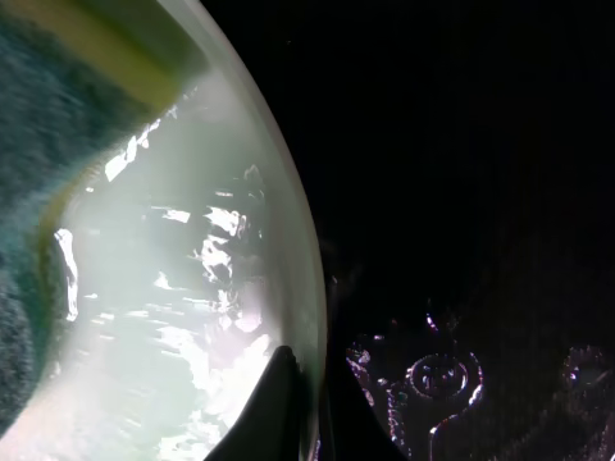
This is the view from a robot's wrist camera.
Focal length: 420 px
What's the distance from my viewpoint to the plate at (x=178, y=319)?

10.4 centimeters

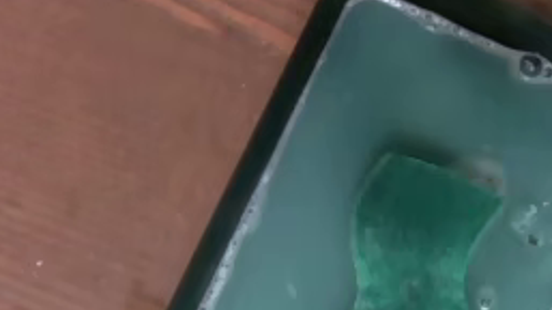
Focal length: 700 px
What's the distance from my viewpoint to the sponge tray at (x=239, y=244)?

36.0 centimeters

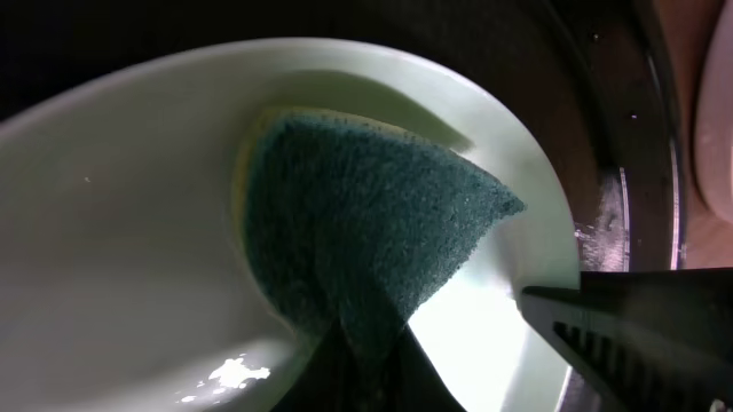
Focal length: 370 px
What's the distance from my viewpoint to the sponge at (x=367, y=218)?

10.0 centimeters

